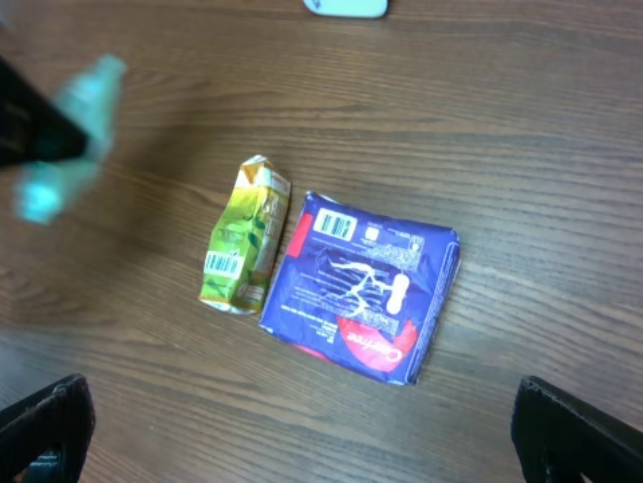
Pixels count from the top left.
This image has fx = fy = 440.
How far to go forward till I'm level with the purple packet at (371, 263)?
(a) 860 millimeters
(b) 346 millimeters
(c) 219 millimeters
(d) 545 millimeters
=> (c)
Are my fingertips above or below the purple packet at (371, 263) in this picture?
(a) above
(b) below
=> (b)
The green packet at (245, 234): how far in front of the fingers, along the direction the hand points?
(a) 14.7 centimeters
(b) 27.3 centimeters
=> (b)
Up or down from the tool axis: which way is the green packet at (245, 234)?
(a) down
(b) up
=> (a)
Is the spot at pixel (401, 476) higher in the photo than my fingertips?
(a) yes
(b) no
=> (b)
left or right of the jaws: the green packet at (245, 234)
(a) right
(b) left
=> (b)
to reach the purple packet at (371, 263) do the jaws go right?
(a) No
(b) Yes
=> (b)
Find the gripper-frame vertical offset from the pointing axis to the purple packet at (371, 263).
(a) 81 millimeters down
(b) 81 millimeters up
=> (a)
